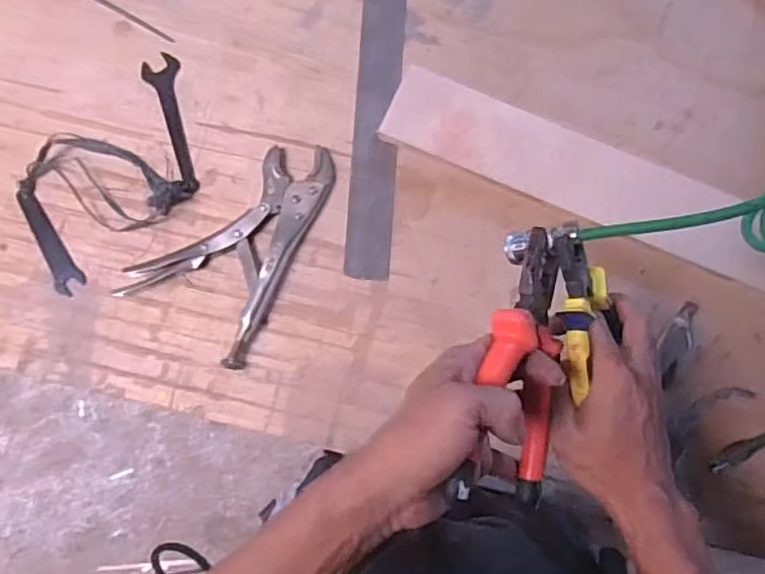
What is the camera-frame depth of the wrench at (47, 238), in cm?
61.1
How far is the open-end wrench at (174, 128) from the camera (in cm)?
64.3
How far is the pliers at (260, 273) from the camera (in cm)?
61.3
